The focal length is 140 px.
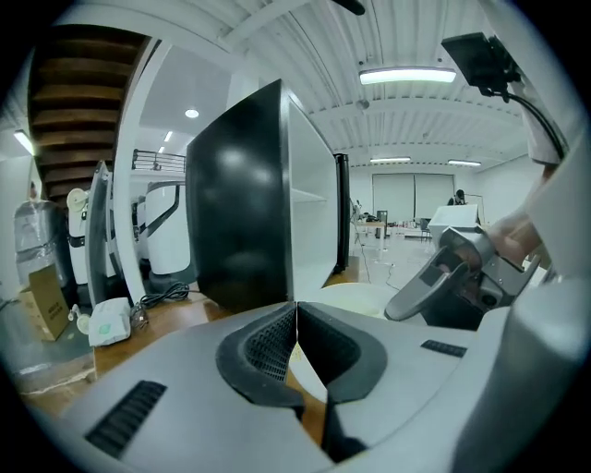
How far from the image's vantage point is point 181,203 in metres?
1.154

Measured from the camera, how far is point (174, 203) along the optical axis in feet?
3.632

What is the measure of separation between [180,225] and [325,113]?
396.8 centimetres

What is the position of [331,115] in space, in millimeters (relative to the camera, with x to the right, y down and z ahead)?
(881, -3071, 2858)

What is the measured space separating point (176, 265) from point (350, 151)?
6641 mm

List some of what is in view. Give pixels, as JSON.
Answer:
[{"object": "plate", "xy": [361, 298]}]

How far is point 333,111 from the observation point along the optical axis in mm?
2771

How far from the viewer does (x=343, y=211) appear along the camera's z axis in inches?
30.06

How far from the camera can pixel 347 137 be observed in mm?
4231

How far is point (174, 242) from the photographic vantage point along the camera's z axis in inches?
44.14

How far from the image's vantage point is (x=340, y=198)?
2.491 feet

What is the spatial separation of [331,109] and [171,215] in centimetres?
399.2

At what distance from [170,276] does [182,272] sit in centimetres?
13.5

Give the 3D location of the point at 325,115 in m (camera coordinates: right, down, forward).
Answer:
(0.728, -3.095, 2.932)

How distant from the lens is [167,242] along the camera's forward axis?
108.2 centimetres
